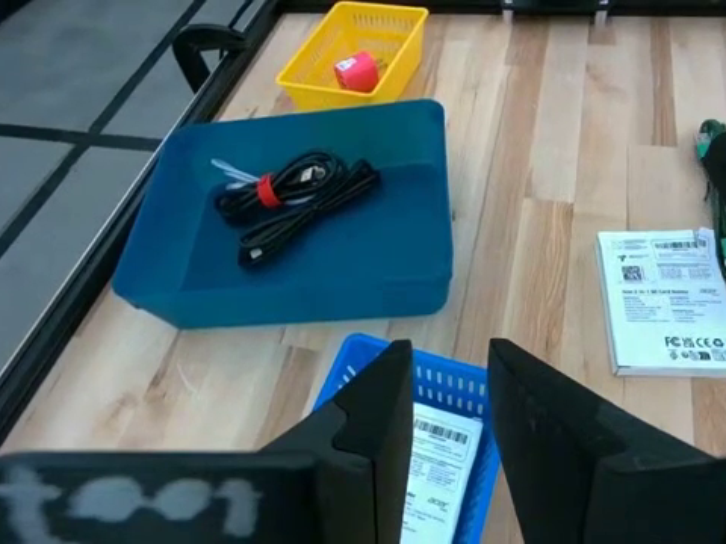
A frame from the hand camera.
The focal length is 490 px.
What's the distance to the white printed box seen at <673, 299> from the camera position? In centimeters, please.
Approximately 33.3cm.
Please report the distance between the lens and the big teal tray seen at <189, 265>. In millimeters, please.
I'd say 465mm.
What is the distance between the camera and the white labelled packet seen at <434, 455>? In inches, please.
Maybe 11.3in.
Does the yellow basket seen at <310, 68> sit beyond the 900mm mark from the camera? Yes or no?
no
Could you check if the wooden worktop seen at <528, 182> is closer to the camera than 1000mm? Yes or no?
yes
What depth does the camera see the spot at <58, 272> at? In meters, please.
Depth: 1.740m.
